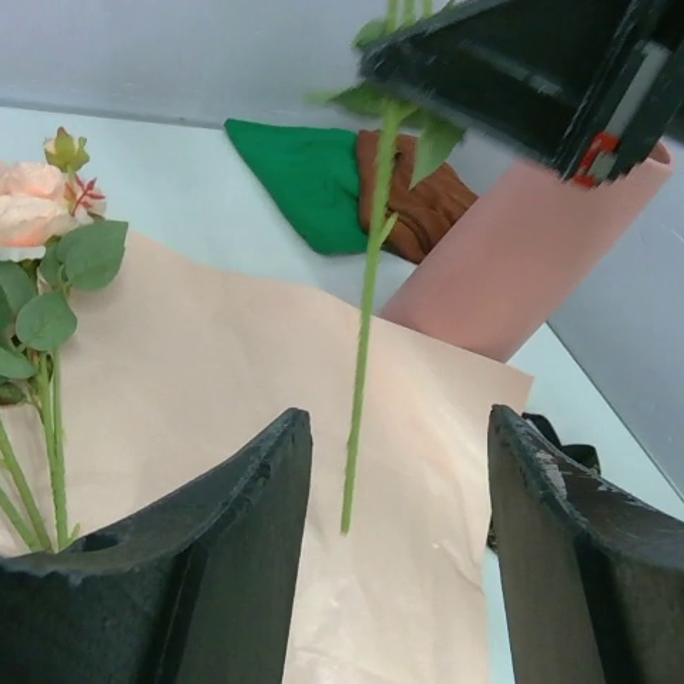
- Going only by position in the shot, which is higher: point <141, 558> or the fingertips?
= the fingertips
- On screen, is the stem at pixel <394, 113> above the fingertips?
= yes
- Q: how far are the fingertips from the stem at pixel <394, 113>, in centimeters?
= 14.1
